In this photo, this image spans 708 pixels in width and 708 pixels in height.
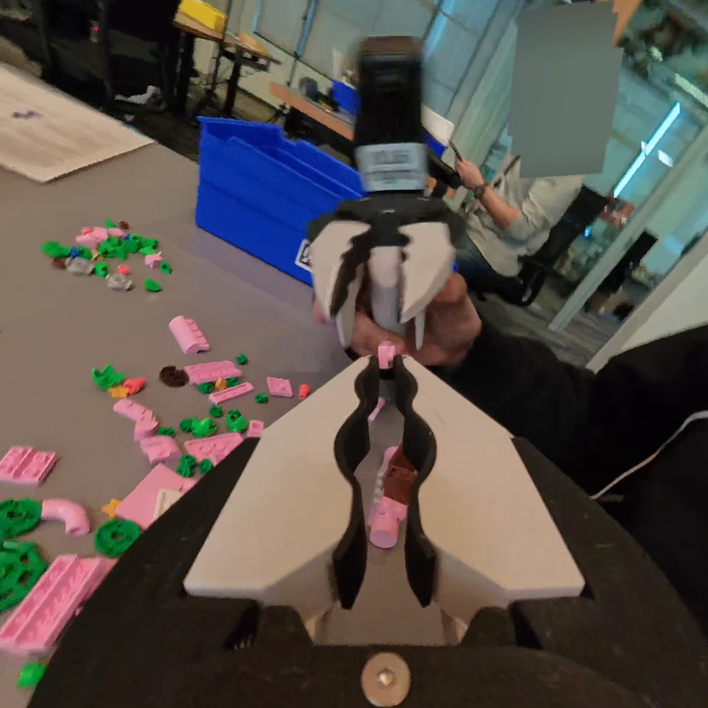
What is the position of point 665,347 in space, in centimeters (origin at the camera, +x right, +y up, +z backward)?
(28.3, 0.3, -34.8)

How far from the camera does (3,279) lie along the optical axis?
289 mm

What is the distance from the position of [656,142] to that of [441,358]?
625.2cm

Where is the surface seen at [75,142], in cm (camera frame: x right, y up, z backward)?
(-30.0, 22.5, -51.9)

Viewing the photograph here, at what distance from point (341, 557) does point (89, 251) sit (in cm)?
35.7

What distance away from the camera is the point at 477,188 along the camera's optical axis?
183.9cm

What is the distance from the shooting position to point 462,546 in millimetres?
66

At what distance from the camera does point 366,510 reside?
0.805ft

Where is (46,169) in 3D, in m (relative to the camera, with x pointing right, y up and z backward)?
(-0.278, 0.163, -0.433)

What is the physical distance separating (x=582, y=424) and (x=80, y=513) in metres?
0.372

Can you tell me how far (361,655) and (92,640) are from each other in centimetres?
3.8

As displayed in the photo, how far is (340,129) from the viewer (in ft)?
5.347

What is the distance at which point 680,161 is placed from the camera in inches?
126.85

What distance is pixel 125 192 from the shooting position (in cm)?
47.5

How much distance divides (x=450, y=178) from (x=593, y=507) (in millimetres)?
1800

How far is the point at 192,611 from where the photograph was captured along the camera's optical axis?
0.060 m

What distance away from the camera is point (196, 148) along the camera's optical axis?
3.341 m

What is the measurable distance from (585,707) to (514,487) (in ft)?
0.128
